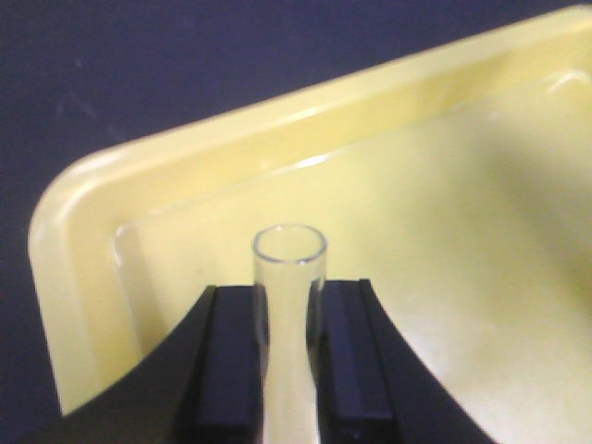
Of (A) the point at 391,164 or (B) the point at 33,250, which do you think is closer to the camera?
(B) the point at 33,250

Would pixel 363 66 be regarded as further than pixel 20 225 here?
Yes

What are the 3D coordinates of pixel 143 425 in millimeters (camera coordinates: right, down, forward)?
(-19, 29, 61)

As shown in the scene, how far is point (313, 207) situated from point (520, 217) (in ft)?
0.35

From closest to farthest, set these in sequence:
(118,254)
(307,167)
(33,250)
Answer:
(33,250), (118,254), (307,167)

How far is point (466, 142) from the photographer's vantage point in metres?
0.25

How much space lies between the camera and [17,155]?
23.1 cm

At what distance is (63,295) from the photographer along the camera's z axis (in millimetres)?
175

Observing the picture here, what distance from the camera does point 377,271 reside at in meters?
0.22

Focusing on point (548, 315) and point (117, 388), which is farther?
point (548, 315)

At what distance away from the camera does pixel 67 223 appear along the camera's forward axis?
0.19m

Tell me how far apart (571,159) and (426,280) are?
11.1cm

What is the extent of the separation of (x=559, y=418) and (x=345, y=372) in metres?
0.17

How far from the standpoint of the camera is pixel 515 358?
0.676ft

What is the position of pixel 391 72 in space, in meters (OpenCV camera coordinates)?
(0.053, -0.065, 0.229)

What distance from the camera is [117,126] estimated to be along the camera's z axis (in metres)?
0.24

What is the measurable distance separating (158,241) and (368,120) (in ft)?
0.40

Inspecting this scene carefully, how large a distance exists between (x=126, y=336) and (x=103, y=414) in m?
0.13

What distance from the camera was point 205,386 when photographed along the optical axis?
3.05 inches

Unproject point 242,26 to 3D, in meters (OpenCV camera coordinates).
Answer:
(-0.026, -0.107, 0.276)

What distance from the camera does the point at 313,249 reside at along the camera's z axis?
0.340ft

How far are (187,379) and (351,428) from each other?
1.04 inches

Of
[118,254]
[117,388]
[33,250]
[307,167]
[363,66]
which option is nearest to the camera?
[117,388]
